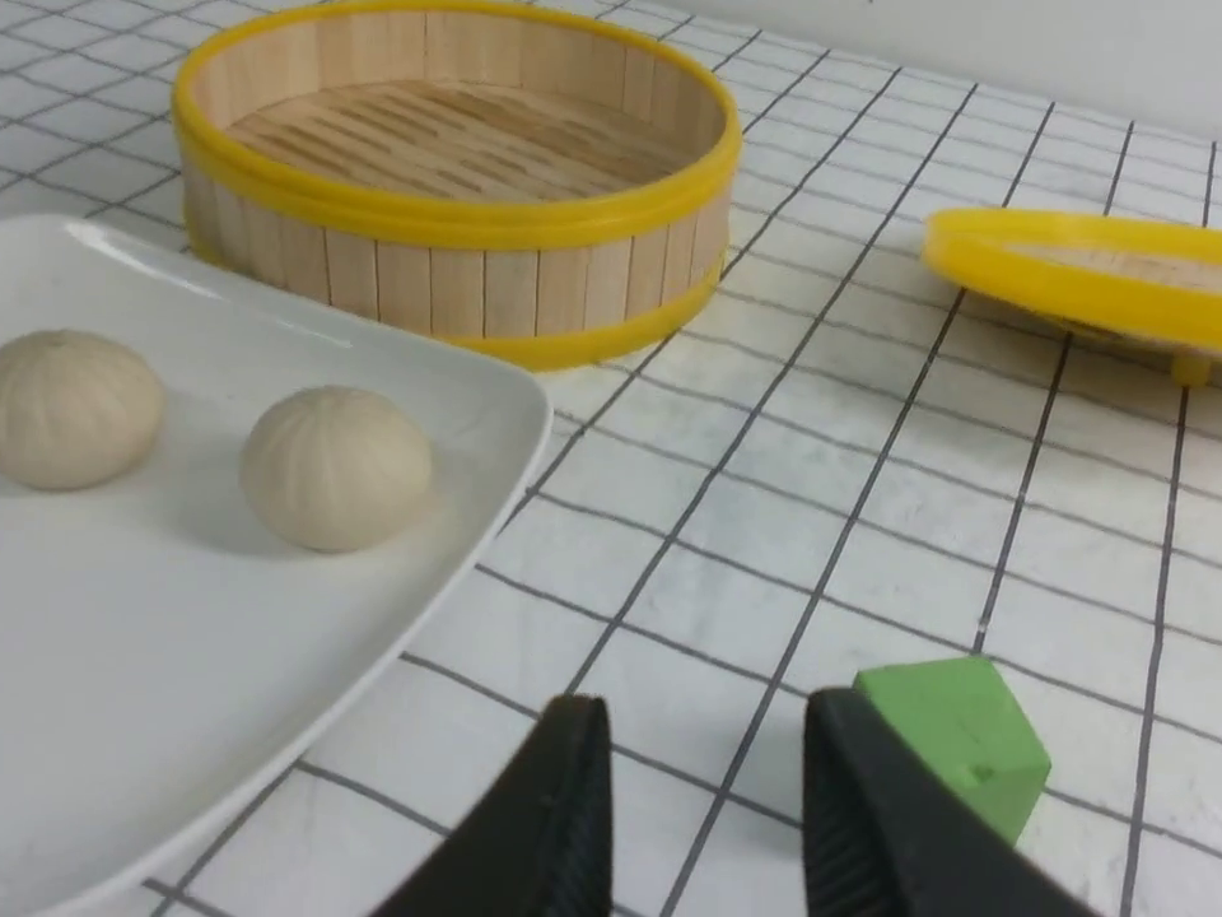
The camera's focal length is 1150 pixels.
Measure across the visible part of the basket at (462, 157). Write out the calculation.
Actual size ≈ 21.8 cm
Opposite edges: (175, 85), (727, 241)
Apparent size = √((727 − 175)² + (241 − 85)²) = 574 px
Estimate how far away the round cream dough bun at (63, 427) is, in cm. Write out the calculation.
Actual size ≈ 4.6 cm
Opposite edges: (63, 330), (63, 489)
Apparent size = 489 − 330 = 159 px
Distance = focal length × actual size / apparent size = 1150 × 4.6 / 159 = 33.3 cm
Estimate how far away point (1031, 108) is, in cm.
70.8
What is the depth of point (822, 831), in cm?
10.5
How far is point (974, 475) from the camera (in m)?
0.403
